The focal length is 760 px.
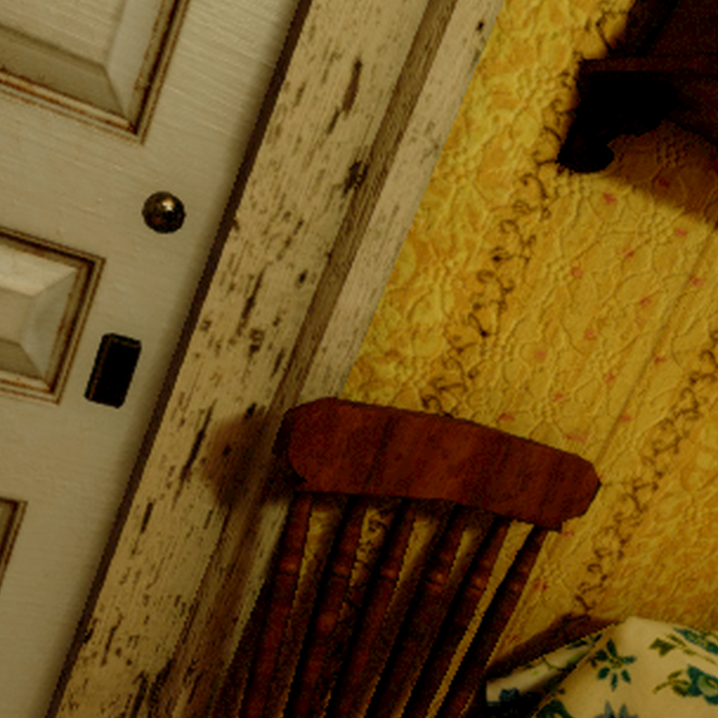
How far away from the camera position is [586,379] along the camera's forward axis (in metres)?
1.33

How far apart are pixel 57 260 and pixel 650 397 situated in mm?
1019

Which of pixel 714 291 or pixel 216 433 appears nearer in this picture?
pixel 216 433

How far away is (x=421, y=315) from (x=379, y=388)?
5.0 inches

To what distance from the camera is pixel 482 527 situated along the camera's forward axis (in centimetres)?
135

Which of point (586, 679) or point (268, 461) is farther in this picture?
point (586, 679)

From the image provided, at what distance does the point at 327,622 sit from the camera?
1020 mm

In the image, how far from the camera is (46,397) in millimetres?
999

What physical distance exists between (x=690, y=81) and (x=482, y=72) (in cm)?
25

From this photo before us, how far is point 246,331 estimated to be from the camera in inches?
40.8

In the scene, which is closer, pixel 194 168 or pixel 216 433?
pixel 194 168

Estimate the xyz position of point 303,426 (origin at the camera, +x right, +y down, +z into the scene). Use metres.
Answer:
(-0.07, 0.08, 0.90)

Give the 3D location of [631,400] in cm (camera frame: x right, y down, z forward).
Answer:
(45, 7, 139)

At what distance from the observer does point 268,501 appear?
1079mm

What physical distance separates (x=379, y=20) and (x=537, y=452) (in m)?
0.63

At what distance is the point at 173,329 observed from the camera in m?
1.04

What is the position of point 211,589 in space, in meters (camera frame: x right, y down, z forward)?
(-0.23, 0.35, 1.11)

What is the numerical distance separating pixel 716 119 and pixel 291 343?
0.66 m

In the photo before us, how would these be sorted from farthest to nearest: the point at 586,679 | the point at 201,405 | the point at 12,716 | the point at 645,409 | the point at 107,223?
the point at 645,409 > the point at 586,679 > the point at 12,716 > the point at 201,405 > the point at 107,223

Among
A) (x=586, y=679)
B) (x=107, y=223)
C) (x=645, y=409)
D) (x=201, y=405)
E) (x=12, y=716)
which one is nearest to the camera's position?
(x=107, y=223)

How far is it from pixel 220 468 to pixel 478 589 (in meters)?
0.42

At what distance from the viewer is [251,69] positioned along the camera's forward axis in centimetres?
98

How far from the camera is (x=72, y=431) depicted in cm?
102
